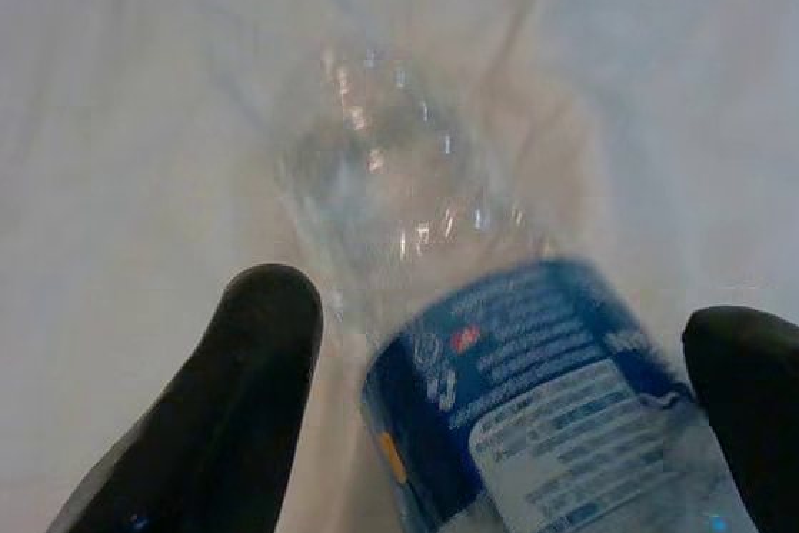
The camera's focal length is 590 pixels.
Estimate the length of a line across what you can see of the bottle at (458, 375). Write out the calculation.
Physical size: about 5.8 cm
Edges: (366, 420), (619, 299)
Size in the image = sqrt((619 - 366)^2 + (420 - 299)^2) = 280 px
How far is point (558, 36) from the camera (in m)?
0.209
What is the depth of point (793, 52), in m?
0.190
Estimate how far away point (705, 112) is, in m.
0.185
